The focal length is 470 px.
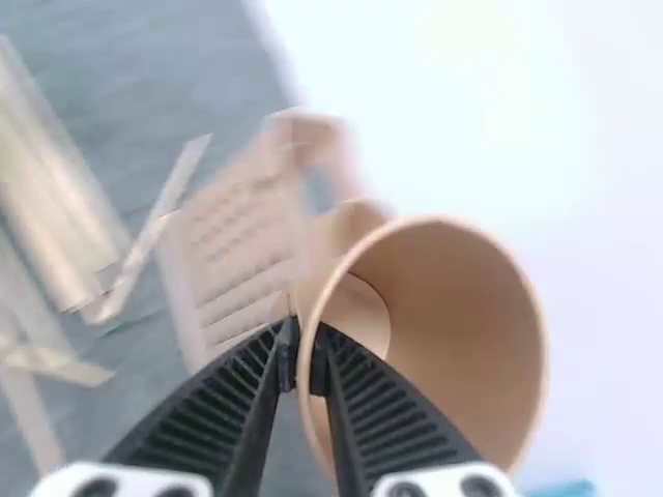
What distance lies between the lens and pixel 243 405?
9.7 cm

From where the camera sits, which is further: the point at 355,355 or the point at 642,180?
the point at 642,180

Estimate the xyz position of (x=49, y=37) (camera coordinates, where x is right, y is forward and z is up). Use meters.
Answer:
(-0.239, 0.404, 0.177)

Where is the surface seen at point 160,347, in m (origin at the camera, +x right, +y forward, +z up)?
(-0.127, 0.358, -0.079)

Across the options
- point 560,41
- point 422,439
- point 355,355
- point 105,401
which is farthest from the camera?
point 560,41

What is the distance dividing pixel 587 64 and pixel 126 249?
43.8 centimetres

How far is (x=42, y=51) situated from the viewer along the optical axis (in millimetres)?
395

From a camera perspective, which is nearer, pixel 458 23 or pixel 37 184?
pixel 37 184

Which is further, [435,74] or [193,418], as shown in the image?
[435,74]

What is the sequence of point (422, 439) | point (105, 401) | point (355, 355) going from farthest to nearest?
point (105, 401) → point (355, 355) → point (422, 439)

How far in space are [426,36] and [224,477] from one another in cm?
48.5

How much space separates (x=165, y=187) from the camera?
421mm

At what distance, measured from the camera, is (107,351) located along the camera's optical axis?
33.0 cm

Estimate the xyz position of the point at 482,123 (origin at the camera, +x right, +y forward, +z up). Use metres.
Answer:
(0.158, 0.483, 0.123)

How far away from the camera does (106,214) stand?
1.220 feet

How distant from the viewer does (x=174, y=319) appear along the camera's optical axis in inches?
14.73

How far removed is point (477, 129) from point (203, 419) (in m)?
0.461

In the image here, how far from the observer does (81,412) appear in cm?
30.5

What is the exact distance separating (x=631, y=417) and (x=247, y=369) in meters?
0.534

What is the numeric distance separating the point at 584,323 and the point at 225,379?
48.7 centimetres

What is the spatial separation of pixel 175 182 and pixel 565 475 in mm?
524

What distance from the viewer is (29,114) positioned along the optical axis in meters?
0.364

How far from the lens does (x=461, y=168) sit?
504 mm
